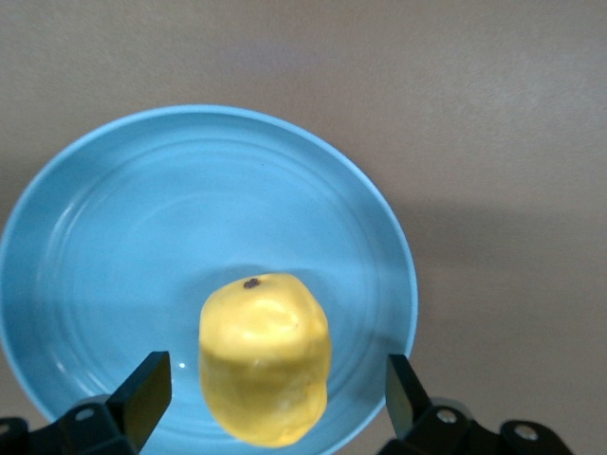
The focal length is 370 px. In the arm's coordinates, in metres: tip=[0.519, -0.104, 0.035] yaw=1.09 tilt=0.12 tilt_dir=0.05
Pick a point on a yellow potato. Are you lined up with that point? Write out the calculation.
Yellow potato: at (266, 358)
Going straight down, the gripper lands at: (281, 362)
Offset right in the picture: about -0.006 m
Offset up in the picture: about 0.006 m
Picture right, in the arm's axes = (cos(yaw), sin(yaw)) = (cos(1.09), sin(1.09)) = (0.462, 0.887)
Picture up, in the arm's axes = (-sin(yaw), cos(yaw)) = (-0.887, 0.462)
Move = offset right * picture right + offset up * picture up = -0.006 * (0.462, 0.887) + 0.006 * (-0.887, 0.462) = (-0.008, -0.003) m
Goal = tip + move = (0.519, -0.104) + (-0.008, -0.003) = (0.511, -0.107) m
Distance to move = sqrt((-0.008)^2 + (-0.003)^2) = 0.009 m
Lined up (within 0.02 m)? 0.009 < 0.02, so yes
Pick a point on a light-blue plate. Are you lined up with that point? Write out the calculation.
Light-blue plate: at (115, 218)
Going straight down, the gripper lands at: (281, 362)
Offset right in the picture: about -0.081 m
Offset up in the picture: about 0.060 m
Picture right, in the arm's axes = (cos(yaw), sin(yaw)) = (cos(1.09), sin(1.09)) = (0.462, 0.887)
Picture up, in the arm's axes = (-sin(yaw), cos(yaw)) = (-0.887, 0.462)
Move = offset right * picture right + offset up * picture up = -0.081 * (0.462, 0.887) + 0.060 * (-0.887, 0.462) = (-0.091, -0.044) m
Goal = tip + move = (0.519, -0.104) + (-0.091, -0.044) = (0.428, -0.148) m
Distance to move = sqrt((-0.091)^2 + (-0.044)^2) = 0.101 m
Lined up (within 0.02 m)? 0.101 >= 0.02, so no
